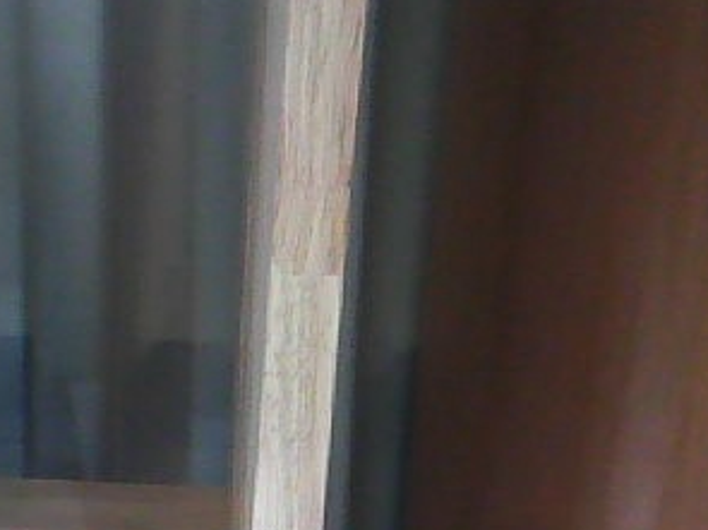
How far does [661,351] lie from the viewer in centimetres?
42.5

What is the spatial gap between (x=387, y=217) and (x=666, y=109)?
0.298 m

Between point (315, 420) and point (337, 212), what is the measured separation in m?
0.055

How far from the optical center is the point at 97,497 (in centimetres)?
59.7

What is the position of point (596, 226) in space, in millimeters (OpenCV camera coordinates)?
(96, -15, 494)

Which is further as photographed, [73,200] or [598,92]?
[73,200]

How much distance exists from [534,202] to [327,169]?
29.6cm

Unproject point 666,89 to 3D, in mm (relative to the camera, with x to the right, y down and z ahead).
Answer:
(106, -60, 432)

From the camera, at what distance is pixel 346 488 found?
0.733 metres

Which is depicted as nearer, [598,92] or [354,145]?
[354,145]

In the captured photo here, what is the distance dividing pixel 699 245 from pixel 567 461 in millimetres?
137

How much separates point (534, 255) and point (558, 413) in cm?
8.0

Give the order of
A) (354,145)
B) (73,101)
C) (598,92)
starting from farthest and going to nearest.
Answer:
(73,101) > (598,92) > (354,145)

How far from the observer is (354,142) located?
0.289 metres

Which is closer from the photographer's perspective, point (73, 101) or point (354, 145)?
point (354, 145)

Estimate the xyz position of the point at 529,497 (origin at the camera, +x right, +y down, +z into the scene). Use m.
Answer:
(0.079, 0.107, 0.552)

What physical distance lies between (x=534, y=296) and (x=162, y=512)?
0.210m

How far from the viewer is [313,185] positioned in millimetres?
288

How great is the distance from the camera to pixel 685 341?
41.3cm

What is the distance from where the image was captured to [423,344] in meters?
0.730

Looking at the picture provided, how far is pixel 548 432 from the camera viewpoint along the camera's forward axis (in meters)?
0.532

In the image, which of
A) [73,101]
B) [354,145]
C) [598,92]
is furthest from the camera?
[73,101]

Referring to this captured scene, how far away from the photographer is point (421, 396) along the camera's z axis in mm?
728
